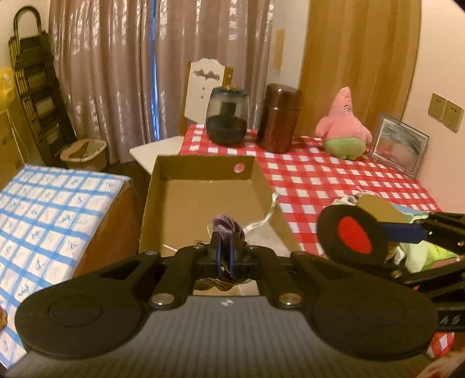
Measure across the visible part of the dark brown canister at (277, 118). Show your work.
Real span ≈ 10.4 cm
Edges: (261, 115), (296, 122)
Apparent span = √((296 - 261)² + (122 - 115)²) = 36 px
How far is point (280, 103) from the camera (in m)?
0.558
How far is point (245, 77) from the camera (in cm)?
139.5
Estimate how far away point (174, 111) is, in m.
1.577
